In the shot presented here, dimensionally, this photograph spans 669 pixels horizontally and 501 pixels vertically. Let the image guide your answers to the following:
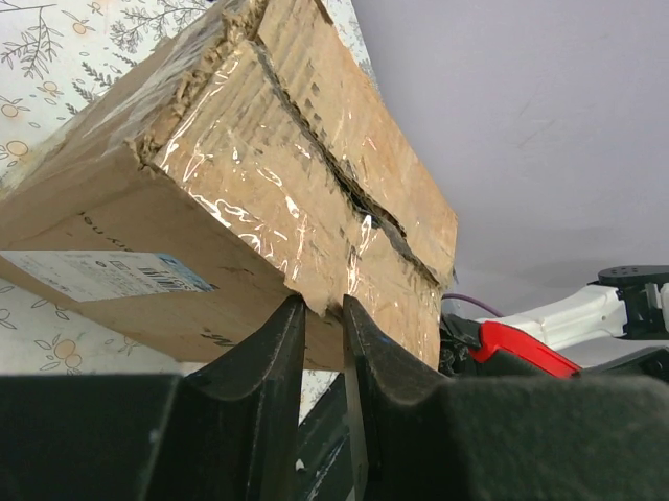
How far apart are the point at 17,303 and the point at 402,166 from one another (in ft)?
0.797

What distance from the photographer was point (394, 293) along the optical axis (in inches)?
7.18

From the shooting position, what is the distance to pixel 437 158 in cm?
72.4

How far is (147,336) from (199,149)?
20.4 cm

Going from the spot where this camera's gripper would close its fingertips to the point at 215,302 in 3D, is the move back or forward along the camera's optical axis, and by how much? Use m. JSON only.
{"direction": "forward", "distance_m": 0.021}

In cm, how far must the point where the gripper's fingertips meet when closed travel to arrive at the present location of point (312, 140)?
6.0

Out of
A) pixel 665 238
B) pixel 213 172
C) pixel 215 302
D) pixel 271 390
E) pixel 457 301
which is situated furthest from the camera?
pixel 457 301

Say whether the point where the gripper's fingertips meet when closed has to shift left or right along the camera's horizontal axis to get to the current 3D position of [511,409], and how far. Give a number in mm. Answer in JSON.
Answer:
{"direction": "right", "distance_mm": 16}

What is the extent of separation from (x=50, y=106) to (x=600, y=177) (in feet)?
2.262

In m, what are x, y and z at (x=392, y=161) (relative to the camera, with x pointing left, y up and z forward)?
(-0.032, 0.045, 0.196)

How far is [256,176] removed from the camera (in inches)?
4.95

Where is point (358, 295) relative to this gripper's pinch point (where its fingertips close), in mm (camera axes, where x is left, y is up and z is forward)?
(-14, 2, 10)

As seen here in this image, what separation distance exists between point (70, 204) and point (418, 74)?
65.8cm

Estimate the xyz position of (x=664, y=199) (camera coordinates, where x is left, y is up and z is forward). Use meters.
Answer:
(-0.488, 0.079, 0.585)

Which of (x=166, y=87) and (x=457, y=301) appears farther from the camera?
(x=457, y=301)

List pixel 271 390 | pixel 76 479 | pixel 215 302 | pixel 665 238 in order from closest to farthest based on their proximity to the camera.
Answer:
pixel 76 479 < pixel 271 390 < pixel 215 302 < pixel 665 238

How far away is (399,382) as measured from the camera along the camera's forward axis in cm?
7.3

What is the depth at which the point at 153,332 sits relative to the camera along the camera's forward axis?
260 mm

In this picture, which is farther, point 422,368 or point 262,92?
point 262,92

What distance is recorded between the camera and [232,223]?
0.378 ft

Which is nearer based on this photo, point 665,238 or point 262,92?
point 262,92

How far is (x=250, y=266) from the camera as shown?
0.427ft

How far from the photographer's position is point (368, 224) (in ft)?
0.567

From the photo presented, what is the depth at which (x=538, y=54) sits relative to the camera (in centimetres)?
58.7

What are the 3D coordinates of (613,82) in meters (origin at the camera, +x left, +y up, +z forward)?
(-0.395, 0.236, 0.558)

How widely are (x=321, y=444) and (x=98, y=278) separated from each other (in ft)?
1.129

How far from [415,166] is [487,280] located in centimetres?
62.5
